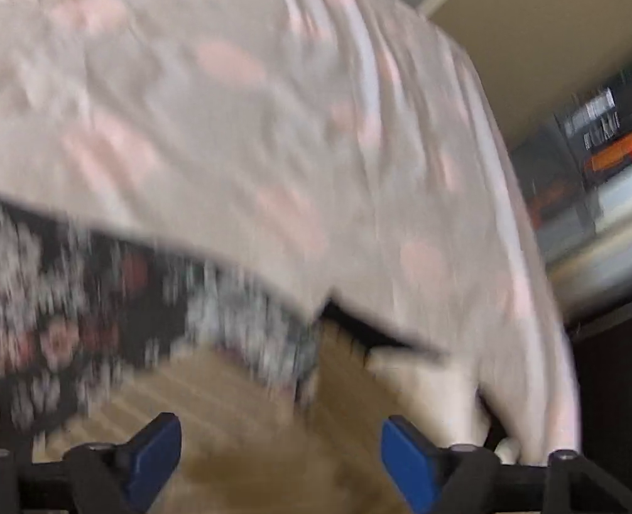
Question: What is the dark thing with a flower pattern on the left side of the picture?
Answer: A piece of floral fabric

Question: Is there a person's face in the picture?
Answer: No, there is no face in view.

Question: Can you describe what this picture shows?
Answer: A gripper with two blue-padded fingers is in front of a pale cloth with pink spots, with a dark floral fabric and a tan-brown surface below it and some dark items at the right edge.

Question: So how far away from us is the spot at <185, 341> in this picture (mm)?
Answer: Relative to the camera, the spot at <185, 341> sits at a depth of 222 mm.

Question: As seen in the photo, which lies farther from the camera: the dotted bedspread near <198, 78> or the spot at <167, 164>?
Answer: In terms of distance to the camera, between the dotted bedspread near <198, 78> and the spot at <167, 164> the larger belongs to the dotted bedspread near <198, 78>.

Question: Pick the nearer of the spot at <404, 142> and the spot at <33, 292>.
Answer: The spot at <404, 142> and the spot at <33, 292> differ in depth, and the closer of them is the spot at <33, 292>.

